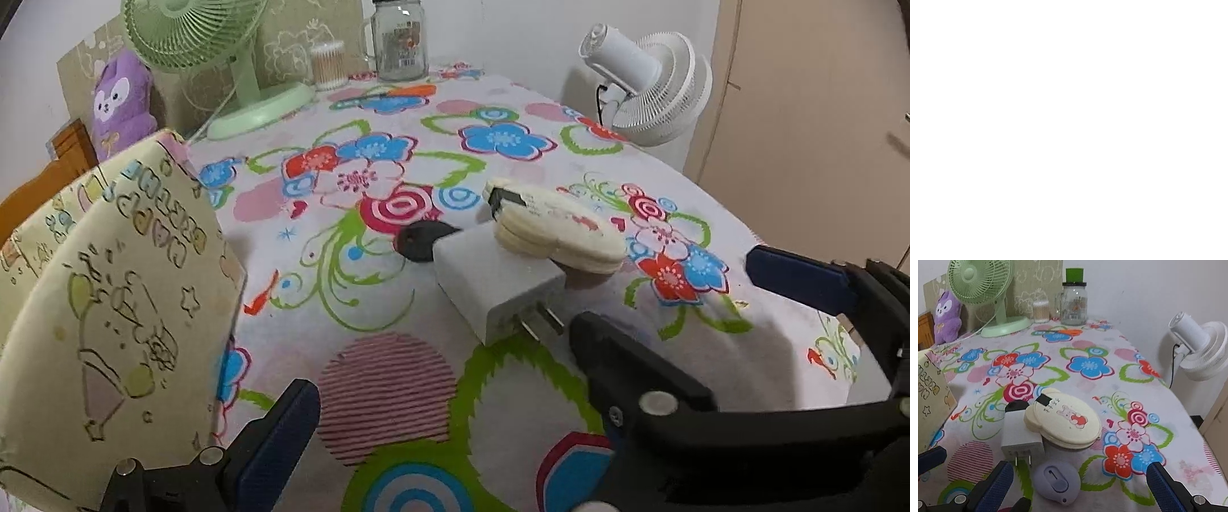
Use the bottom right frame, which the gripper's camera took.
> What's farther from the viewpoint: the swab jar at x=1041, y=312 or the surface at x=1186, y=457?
The swab jar at x=1041, y=312 is the farther one.
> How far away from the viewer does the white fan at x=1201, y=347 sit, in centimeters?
Estimated at 50.8 cm.
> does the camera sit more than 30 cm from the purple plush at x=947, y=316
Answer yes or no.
Yes.
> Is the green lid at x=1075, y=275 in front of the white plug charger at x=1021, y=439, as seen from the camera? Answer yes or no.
No.
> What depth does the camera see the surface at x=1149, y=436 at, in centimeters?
About 17.4 cm.
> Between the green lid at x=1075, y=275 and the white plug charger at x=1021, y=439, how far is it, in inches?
I get 18.6 in.
